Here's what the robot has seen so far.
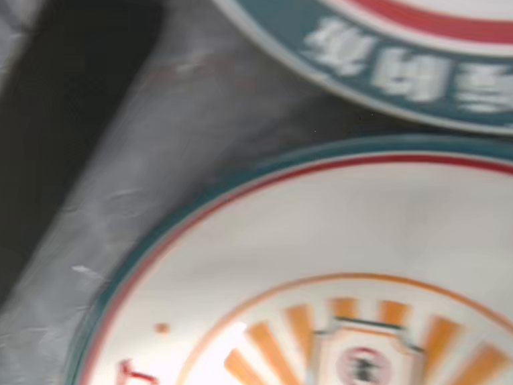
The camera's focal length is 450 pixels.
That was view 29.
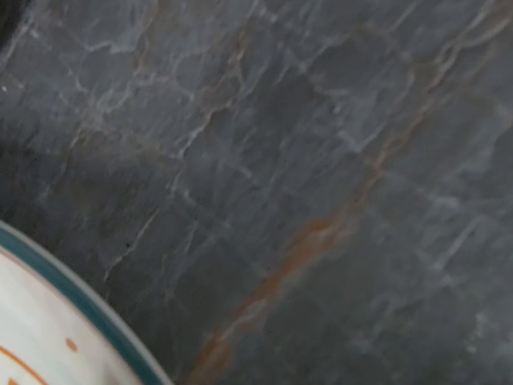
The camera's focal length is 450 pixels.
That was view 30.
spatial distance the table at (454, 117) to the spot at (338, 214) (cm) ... 2.4
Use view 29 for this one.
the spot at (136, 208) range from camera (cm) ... 15.4
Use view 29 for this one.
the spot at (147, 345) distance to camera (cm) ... 14.2
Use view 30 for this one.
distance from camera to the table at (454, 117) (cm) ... 8.6
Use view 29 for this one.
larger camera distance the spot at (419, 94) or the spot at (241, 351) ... spot at (241, 351)
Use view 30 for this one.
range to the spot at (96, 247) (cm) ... 10.6
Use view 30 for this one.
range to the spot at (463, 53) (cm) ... 8.5
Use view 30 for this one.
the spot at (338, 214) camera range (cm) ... 9.1
